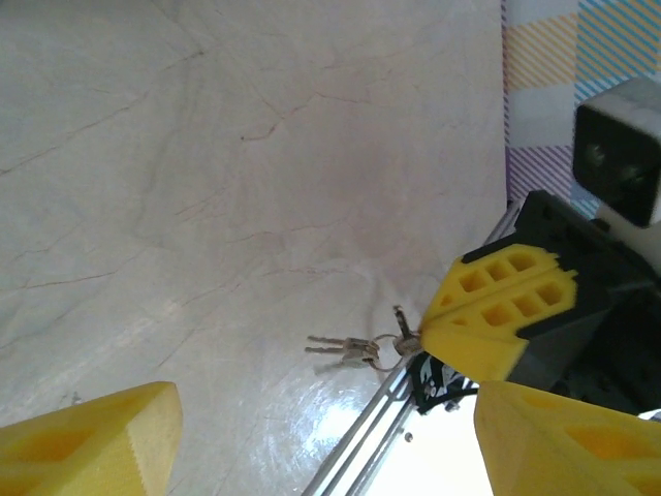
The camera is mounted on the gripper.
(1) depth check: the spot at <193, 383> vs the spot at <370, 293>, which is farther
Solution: the spot at <370, 293>
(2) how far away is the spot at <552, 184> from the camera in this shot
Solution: approximately 639mm
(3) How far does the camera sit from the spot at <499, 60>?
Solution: approximately 523mm
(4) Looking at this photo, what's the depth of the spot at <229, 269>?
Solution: approximately 212mm
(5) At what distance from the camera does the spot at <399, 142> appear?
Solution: approximately 337mm
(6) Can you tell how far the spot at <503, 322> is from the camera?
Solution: approximately 163mm
